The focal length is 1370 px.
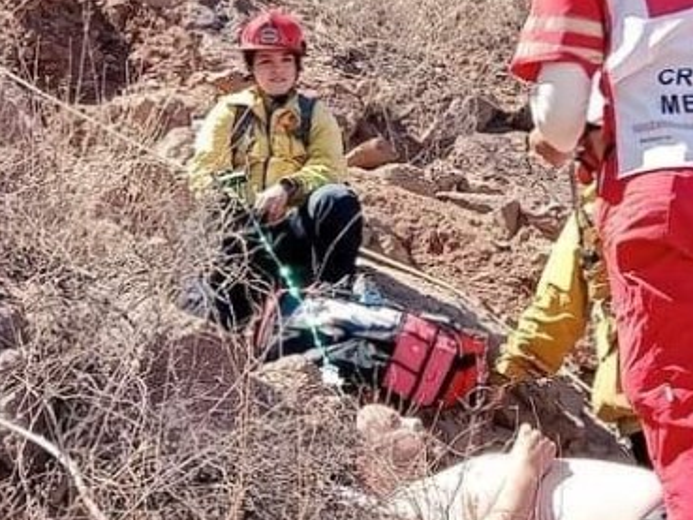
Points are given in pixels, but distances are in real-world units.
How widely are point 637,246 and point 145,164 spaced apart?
2521mm

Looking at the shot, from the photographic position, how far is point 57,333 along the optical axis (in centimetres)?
300

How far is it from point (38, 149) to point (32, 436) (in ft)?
4.35

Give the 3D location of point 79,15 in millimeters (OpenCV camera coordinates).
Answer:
(-1224, -1129, 6447)

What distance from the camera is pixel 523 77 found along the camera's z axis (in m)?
2.75

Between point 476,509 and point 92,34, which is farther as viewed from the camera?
point 92,34

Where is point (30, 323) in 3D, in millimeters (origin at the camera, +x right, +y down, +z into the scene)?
(-686, 139, 3087)

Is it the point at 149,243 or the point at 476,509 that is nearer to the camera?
the point at 476,509

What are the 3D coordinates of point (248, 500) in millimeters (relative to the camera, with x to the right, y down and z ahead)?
(-192, 480, 2780)

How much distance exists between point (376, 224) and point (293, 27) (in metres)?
0.95

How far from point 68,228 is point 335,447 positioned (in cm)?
90

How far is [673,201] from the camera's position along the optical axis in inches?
96.2

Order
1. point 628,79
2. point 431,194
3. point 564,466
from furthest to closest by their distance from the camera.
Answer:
point 431,194
point 564,466
point 628,79

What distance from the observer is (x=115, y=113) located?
5645mm

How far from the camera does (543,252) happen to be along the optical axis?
5611mm

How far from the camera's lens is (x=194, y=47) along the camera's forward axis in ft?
21.0

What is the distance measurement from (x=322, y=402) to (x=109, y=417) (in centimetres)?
59

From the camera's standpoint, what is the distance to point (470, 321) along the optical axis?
16.2 ft

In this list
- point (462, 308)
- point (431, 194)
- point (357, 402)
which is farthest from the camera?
point (431, 194)

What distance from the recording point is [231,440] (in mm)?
2840

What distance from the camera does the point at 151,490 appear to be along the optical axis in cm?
261

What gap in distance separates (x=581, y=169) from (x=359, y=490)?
0.84 metres
